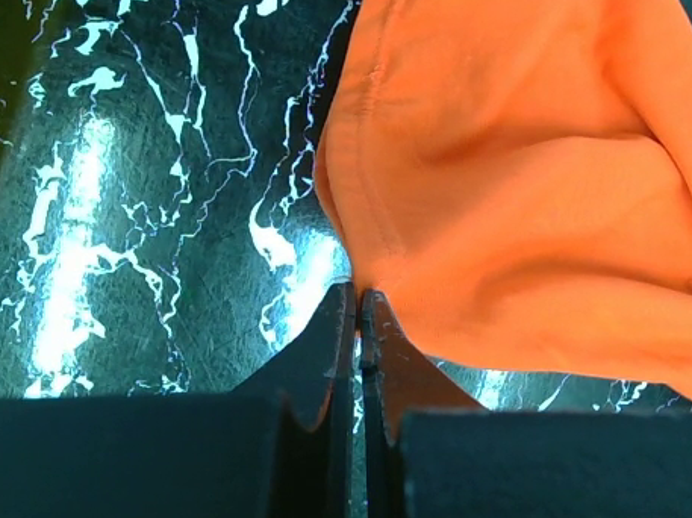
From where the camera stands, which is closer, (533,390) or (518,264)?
(518,264)

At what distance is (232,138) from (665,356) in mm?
248

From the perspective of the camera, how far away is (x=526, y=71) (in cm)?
26.3

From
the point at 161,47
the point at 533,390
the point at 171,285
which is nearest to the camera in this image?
the point at 161,47

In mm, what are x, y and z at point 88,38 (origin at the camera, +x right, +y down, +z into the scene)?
(-107, -92, 245)

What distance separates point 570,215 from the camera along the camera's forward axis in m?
0.269

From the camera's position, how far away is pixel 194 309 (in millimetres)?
278

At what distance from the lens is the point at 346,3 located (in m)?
0.262

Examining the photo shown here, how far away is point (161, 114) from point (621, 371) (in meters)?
0.256

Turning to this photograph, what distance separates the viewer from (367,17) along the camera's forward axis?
0.806 feet

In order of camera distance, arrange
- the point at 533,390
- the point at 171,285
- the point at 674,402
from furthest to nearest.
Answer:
1. the point at 674,402
2. the point at 533,390
3. the point at 171,285

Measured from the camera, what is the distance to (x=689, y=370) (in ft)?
1.020

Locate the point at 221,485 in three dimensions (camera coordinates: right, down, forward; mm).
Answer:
(-7, 12, 33)

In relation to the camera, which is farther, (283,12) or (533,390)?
(533,390)

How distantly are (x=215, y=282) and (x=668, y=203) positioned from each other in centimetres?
22.5

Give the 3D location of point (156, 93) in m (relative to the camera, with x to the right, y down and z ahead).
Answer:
(-0.082, -0.072, 0.254)

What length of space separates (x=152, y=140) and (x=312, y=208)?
77mm

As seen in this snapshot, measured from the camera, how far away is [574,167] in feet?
0.870

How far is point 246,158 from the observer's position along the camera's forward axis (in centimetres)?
26.8

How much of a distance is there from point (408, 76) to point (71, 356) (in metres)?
0.196

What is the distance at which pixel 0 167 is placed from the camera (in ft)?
0.816

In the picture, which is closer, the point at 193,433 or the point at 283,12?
the point at 193,433

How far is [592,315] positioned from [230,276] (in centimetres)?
17.3
